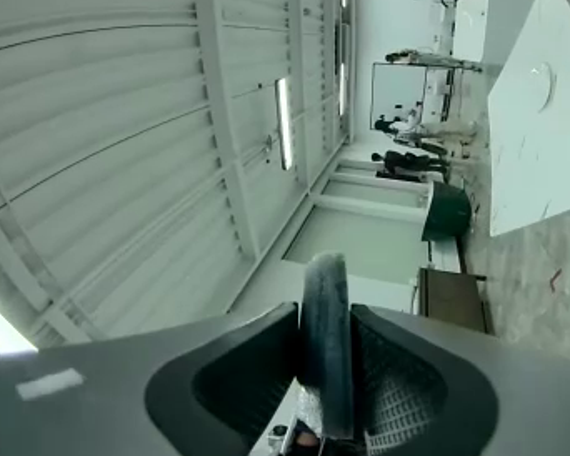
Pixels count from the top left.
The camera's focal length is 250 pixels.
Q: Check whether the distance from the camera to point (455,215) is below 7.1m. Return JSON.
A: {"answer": true}
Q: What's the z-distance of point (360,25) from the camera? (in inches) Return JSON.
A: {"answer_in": 180.4}
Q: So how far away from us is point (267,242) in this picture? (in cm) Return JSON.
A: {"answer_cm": 395.1}
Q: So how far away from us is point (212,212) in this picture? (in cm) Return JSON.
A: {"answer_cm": 281.3}
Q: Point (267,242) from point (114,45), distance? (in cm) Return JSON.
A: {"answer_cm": 312.4}
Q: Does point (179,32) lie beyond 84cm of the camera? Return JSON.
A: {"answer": true}
